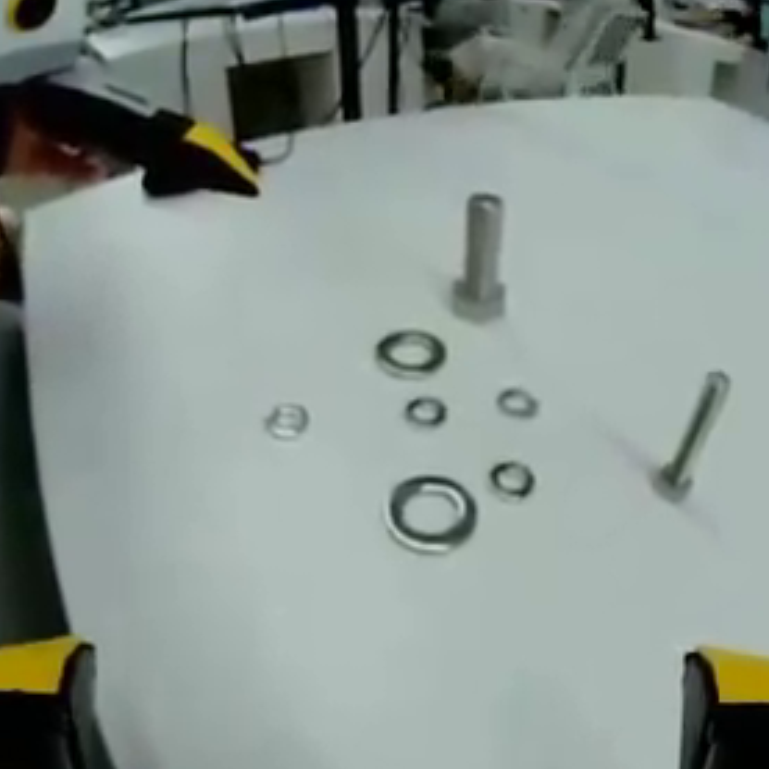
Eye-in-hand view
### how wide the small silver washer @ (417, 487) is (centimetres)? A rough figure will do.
3 centimetres

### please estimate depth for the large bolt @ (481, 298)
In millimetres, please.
311 millimetres

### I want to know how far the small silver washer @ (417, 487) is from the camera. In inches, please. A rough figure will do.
9 inches

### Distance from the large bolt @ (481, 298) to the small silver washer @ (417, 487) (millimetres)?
126 millimetres

